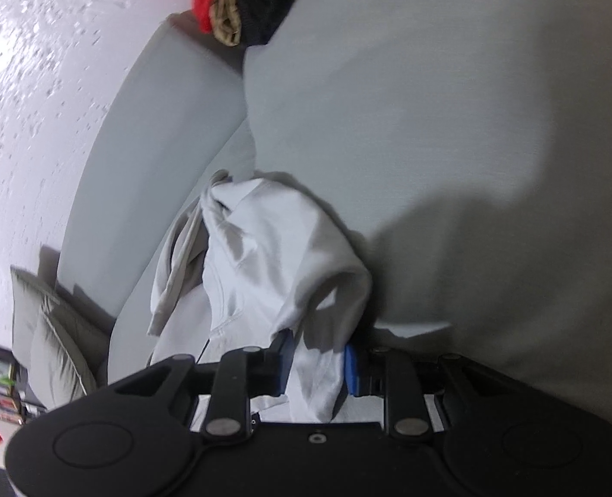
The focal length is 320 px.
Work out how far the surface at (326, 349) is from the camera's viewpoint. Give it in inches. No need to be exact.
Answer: Seen from the camera, the surface at (326, 349) lies at a depth of 5 inches.
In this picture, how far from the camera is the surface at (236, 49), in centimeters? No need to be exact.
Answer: The camera sees the surface at (236, 49) at a depth of 46 centimeters.
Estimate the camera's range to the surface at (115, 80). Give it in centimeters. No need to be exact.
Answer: The estimated depth of the surface at (115, 80) from the camera is 53 centimeters.
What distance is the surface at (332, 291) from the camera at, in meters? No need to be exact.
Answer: The surface at (332, 291) appears at a camera distance of 0.13 meters.
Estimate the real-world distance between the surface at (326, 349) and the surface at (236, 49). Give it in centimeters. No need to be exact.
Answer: The segment joining the surface at (326, 349) and the surface at (236, 49) has a length of 52 centimeters.
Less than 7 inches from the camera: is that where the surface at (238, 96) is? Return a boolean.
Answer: False
